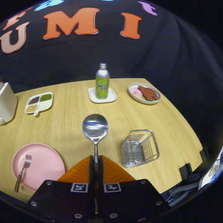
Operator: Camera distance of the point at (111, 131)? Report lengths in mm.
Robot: ~369mm.
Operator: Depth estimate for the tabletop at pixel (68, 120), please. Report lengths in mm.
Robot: ~389mm.
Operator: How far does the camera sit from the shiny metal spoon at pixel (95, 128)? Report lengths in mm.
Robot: ~149mm.
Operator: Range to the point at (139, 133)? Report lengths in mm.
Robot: ~368mm.
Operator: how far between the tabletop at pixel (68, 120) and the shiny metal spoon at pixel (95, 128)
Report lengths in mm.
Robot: ~283mm.
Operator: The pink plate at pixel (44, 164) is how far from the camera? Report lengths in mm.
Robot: ~227mm.
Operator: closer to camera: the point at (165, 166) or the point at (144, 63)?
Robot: The point at (165, 166).
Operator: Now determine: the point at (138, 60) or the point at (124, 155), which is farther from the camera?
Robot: The point at (138, 60).
